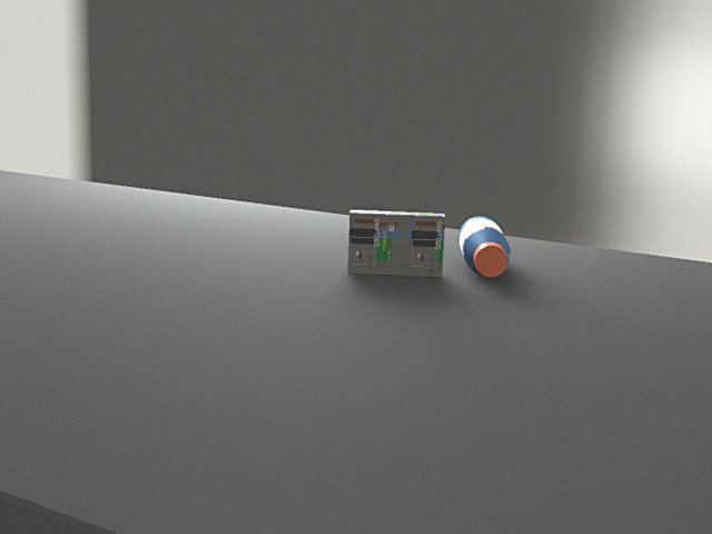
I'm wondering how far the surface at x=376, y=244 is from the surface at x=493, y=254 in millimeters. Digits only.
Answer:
109
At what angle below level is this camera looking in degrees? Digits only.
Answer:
12
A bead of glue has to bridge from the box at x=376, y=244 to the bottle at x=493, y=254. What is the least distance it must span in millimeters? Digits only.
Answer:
21
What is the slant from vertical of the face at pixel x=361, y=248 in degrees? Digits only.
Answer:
0
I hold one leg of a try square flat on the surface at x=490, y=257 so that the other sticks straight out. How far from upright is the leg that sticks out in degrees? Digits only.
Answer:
90
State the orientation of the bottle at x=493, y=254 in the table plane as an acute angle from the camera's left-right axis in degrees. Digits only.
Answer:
88
